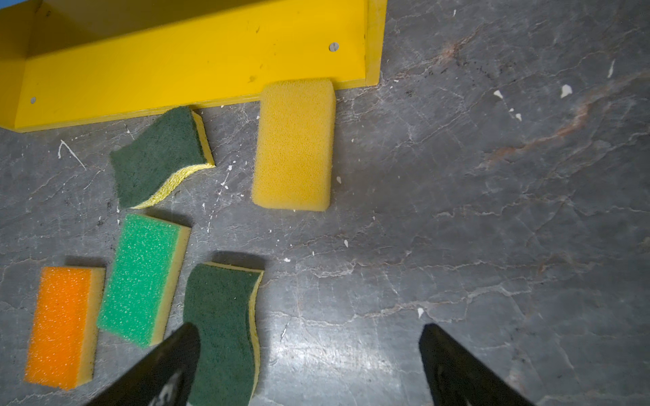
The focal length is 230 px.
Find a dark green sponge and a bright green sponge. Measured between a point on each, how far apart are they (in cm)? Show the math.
Dark green sponge: pixel (168, 153), depth ≈ 24.1 cm
Bright green sponge: pixel (138, 295), depth ≈ 23.0 cm
Difference across the image ≈ 13.9 cm
Depth difference = 24.1 - 23.0 = 1.1 cm
Distance = √(difference across the image² + depth difference²) = √(13.9² + 1.1²) = 13.9 cm
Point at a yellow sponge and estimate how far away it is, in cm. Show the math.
Location: (292, 176)
Edge pixels: (290, 208), (298, 80)
Size in pixels = √((298 - 290)² + (208 - 80)²) = 128 px
True size ≈ 11.4 cm
Depth = focal length · true size / size in pixels = 230 · 11.4 / 128 = 20.5 cm
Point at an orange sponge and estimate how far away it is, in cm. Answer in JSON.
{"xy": [64, 330], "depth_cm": 24.7}
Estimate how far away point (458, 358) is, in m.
0.077
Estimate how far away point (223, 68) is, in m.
0.253
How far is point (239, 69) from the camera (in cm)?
24.8
